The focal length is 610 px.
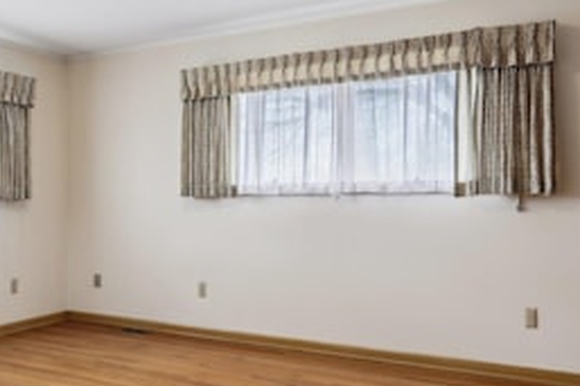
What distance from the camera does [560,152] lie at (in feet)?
12.8

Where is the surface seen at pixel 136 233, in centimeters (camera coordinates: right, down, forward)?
(-135, 35, 511)

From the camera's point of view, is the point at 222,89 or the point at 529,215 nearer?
the point at 529,215

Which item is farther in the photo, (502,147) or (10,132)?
(10,132)

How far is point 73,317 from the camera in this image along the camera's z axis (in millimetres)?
5328

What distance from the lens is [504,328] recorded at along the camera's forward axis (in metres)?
3.99

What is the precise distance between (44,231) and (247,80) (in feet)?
7.38

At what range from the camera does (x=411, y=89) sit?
4.20m

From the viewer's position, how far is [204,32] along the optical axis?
4.85m

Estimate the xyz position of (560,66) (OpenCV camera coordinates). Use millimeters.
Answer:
(1550, -748, 3915)

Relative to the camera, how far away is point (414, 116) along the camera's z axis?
4195 millimetres

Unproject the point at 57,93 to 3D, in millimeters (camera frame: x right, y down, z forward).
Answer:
(-2156, -911, 5316)

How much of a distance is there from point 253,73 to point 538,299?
2.42 metres

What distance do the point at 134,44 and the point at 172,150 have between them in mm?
998

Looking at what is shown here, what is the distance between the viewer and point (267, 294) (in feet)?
15.1

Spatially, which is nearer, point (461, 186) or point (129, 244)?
point (461, 186)

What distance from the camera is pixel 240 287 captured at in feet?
15.4

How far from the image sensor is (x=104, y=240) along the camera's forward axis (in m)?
5.24

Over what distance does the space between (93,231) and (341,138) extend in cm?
241

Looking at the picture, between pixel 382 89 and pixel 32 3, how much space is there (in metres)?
2.47

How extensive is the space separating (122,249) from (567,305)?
3324 mm
